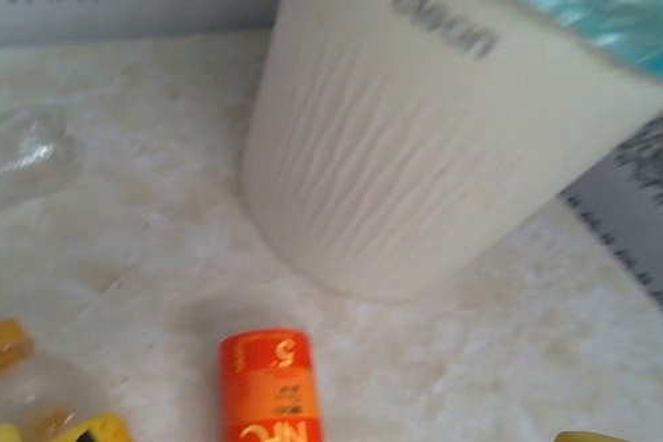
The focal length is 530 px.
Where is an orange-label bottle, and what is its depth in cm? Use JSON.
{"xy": [272, 423], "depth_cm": 28.5}
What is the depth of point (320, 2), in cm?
26.4
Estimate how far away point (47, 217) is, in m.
0.38
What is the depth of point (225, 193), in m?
0.44
